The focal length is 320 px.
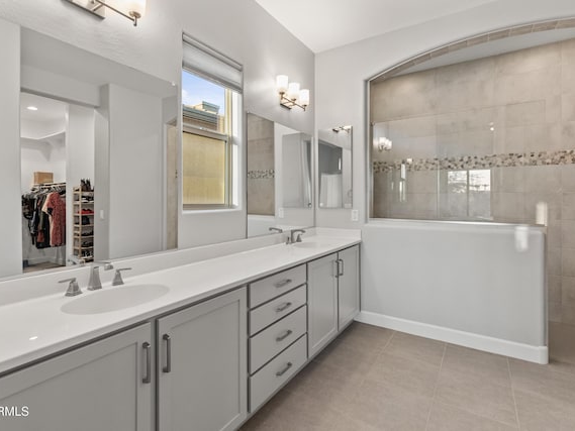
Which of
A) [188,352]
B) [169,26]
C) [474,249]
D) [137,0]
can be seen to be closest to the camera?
[188,352]

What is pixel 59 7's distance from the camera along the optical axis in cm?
135

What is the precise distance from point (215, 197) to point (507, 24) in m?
2.58

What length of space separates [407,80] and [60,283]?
11.1ft

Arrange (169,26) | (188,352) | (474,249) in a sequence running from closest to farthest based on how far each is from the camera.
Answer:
(188,352)
(169,26)
(474,249)

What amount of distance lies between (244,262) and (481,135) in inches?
97.5

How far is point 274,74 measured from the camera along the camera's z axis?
2758 millimetres

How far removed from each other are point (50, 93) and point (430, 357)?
113 inches

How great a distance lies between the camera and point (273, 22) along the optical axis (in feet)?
8.88

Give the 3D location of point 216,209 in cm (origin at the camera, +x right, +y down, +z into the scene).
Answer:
(-49, -4, 217)

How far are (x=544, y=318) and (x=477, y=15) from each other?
94.8 inches

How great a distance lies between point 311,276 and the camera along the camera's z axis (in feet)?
7.17

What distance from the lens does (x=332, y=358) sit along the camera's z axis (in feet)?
7.89

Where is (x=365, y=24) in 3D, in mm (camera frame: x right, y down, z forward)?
(684, -1687, 2843)

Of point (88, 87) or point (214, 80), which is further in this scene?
point (214, 80)

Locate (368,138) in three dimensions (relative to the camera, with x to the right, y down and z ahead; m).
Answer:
(0.79, -0.75, 3.15)

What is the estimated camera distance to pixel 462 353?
2535 mm

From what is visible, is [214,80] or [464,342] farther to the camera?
[464,342]

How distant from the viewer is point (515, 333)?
250 cm

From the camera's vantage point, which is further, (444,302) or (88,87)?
(444,302)

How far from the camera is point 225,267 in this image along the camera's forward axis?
1.83 m

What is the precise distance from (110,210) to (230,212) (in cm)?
89

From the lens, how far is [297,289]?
202 centimetres
